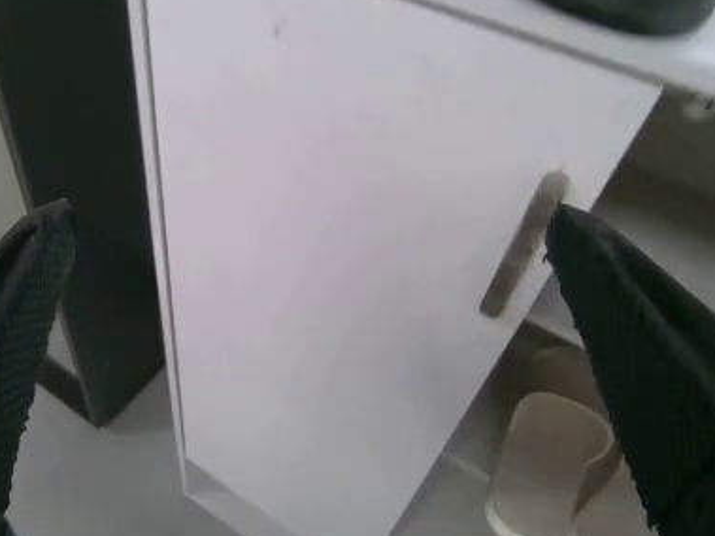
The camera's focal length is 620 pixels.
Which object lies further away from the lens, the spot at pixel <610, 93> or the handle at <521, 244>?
The handle at <521, 244> sits farther back.
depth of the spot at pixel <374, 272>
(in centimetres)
I'd say 39.5 centimetres.
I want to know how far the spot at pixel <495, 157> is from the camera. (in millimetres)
About 307 millimetres from the camera.
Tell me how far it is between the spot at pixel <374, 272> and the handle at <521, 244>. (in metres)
The distance is about 0.099 metres.
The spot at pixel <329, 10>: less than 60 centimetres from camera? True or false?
True
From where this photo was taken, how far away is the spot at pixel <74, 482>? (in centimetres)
Around 92.9 centimetres.
